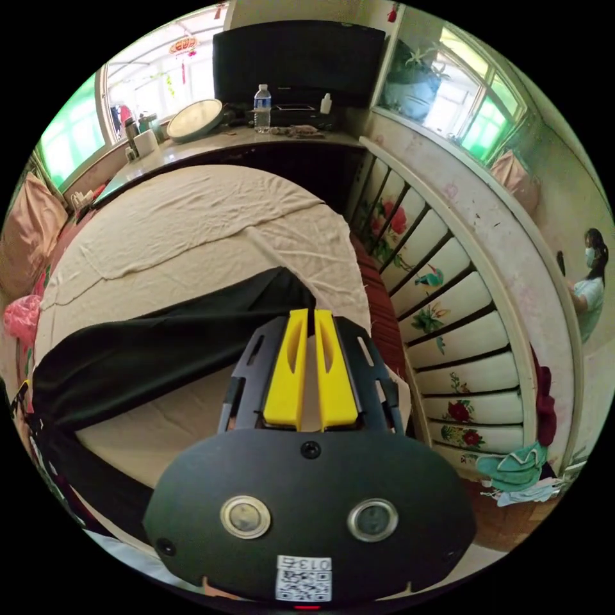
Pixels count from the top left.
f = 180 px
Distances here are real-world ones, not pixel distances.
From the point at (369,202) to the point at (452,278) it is fifty-seven centimetres.
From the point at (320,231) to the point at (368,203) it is sixty-five centimetres.
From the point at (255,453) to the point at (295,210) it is forty-five centimetres.
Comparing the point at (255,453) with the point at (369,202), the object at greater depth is the point at (369,202).
